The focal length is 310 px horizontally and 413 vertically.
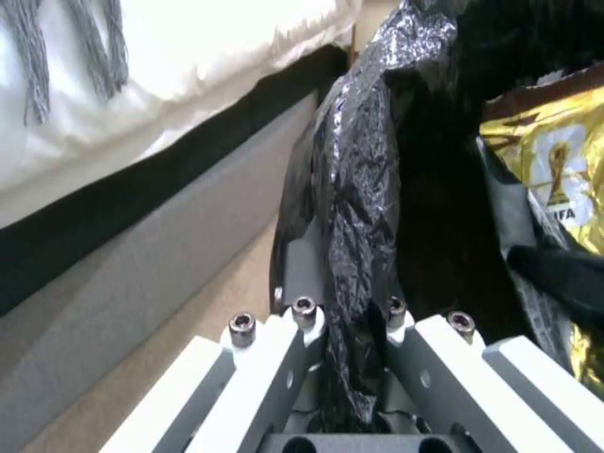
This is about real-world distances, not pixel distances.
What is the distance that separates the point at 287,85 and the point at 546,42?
80.9 centimetres

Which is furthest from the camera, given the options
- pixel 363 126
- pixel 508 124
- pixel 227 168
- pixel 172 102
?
pixel 227 168

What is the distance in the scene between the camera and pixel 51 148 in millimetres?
295

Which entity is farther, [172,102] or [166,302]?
[166,302]

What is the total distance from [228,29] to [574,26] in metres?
0.49

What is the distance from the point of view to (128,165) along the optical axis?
40.7cm

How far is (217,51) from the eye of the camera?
1.653ft

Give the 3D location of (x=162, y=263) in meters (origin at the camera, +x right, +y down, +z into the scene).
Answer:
(-0.251, 0.045, 0.550)

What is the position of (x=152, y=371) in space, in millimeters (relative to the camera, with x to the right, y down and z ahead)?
(-254, 180, 518)

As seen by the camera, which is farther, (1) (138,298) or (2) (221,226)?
(2) (221,226)

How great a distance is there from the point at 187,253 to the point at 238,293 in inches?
4.87

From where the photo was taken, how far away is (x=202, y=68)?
0.48 m

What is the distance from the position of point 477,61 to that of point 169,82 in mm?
385

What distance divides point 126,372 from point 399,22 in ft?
1.86

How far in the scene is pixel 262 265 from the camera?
28.50 inches

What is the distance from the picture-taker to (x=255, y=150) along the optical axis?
2.466 feet

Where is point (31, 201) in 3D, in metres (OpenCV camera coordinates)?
(-0.276, -0.022, 0.312)

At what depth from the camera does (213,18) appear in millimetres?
488

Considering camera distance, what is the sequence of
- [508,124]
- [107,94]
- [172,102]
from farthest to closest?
[172,102], [107,94], [508,124]

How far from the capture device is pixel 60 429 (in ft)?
1.46

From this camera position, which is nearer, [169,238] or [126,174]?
[126,174]

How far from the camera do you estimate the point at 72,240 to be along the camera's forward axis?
39.1cm

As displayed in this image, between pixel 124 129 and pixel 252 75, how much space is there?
336 mm
